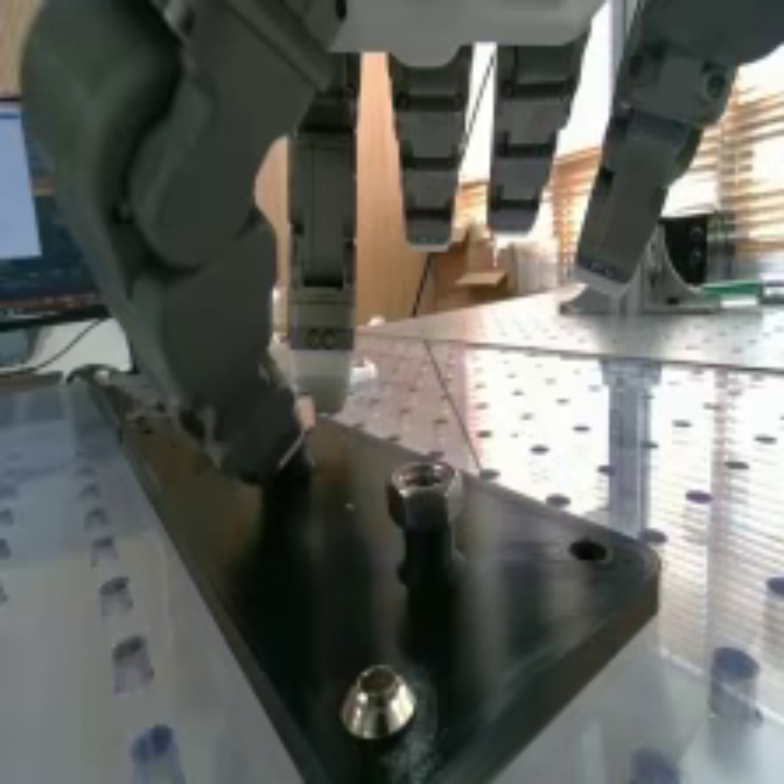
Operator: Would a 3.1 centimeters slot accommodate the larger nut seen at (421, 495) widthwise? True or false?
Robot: true
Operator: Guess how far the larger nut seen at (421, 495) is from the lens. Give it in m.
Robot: 0.084
